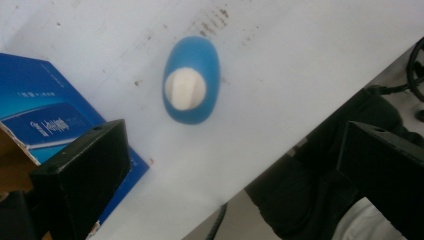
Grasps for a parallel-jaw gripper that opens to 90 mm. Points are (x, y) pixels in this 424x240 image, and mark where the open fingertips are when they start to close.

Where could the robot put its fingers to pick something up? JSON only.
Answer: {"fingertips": [[152, 79], [225, 80]]}

